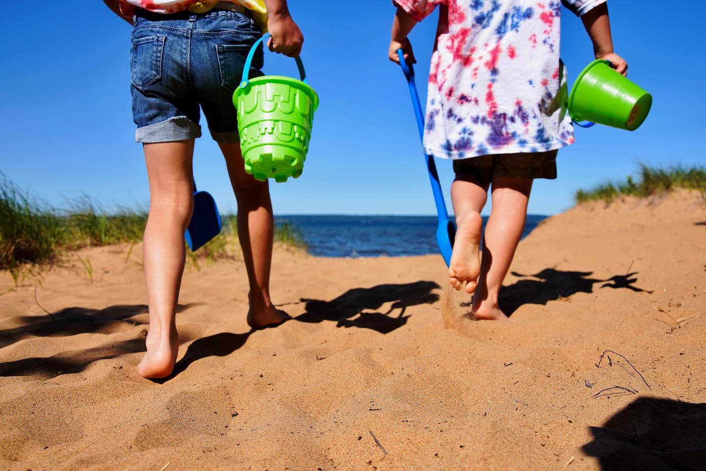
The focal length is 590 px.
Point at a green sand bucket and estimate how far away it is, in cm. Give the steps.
Location: (274, 122)
Edge pixels: (268, 33), (278, 181)
Span in the image = √((278 - 268)² + (181 - 33)²) = 148 px
True span ≈ 31.2 cm
Depth = focal length × true span / span in the image = 590 × 31.2 / 148 = 124.4 cm
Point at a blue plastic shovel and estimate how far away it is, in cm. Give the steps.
Location: (431, 167)
Edge pixels: (402, 51), (450, 260)
Span in the image = √((450 - 402)² + (260 - 51)²) = 214 px
True span ≈ 57.2 cm
Depth = focal length × true span / span in the image = 590 × 57.2 / 214 = 157.7 cm
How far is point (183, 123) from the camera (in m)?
1.333
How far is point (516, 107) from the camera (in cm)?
147.6
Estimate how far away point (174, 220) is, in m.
1.322
